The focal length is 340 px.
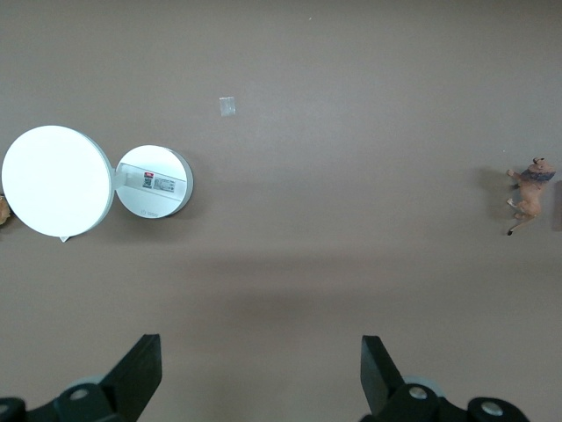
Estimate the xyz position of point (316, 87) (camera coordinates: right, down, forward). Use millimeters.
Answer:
(54, -210, 559)

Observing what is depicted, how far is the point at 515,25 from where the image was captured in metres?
0.547

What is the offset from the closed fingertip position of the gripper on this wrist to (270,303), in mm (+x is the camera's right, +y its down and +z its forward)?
(-12, 94, 435)

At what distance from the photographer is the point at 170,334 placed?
1.987 ft

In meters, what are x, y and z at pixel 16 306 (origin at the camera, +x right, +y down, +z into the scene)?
(-0.476, 0.163, 0.601)

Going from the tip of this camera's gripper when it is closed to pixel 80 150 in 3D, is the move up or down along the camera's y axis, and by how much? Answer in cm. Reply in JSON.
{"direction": "up", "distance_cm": 12.8}

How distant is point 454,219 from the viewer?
583 millimetres

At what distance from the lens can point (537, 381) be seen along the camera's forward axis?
614 millimetres

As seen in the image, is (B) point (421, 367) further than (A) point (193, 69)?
Yes

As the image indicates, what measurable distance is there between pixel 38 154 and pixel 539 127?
0.722 metres

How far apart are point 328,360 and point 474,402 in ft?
1.811

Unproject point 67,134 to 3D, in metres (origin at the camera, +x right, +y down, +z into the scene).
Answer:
(-0.222, -0.083, 0.346)

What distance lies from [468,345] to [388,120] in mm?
426

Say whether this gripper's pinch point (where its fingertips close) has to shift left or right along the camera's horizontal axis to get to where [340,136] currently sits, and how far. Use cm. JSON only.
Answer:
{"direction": "right", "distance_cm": 10.5}

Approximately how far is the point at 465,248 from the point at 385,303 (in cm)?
16.9

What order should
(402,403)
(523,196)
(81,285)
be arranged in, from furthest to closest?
(81,285) > (523,196) > (402,403)

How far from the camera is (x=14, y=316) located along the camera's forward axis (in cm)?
60.3

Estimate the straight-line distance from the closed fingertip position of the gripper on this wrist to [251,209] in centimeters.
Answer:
42.5

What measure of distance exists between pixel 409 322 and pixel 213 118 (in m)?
0.490

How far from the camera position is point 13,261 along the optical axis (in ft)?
1.941

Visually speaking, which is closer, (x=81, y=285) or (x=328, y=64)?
(x=328, y=64)

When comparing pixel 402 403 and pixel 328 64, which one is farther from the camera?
pixel 328 64

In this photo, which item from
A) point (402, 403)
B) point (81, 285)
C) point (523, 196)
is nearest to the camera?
point (402, 403)

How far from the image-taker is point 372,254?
58.9 centimetres

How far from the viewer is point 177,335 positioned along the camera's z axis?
0.606 meters

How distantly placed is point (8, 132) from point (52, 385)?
455 mm

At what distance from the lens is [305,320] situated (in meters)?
0.602
